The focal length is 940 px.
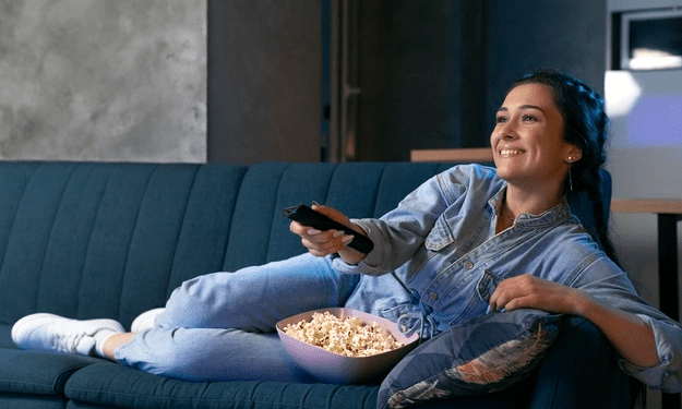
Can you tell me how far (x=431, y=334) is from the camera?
201 centimetres

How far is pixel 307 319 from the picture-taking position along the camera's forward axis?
6.82 feet

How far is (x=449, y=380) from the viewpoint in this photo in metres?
1.64

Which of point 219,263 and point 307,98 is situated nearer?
point 219,263

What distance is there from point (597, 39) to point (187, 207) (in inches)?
174

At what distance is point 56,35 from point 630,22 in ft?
9.76

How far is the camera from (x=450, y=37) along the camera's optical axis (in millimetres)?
6473

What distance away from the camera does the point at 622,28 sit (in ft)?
16.7

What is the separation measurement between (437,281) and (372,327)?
17 centimetres

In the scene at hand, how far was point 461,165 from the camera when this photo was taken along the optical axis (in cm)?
229

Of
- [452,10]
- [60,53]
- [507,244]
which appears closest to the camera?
[507,244]

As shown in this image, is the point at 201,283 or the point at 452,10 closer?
the point at 201,283

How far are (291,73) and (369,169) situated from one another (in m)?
2.54

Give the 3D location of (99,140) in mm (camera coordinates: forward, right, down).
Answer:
(4160, -1066, -285)

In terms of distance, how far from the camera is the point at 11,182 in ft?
10.4

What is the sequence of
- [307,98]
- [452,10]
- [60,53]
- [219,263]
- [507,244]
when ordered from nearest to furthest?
1. [507,244]
2. [219,263]
3. [60,53]
4. [307,98]
5. [452,10]

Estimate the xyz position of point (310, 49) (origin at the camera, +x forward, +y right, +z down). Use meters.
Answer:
(5.32, -0.17, -0.88)

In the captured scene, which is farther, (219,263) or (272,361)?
(219,263)

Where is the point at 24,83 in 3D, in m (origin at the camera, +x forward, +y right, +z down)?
(4.23, -1.42, -0.54)

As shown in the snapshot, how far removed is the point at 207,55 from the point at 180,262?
1.46m

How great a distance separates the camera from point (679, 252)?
9.80ft

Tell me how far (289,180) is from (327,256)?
696 mm

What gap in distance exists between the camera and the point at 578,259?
1.88 m
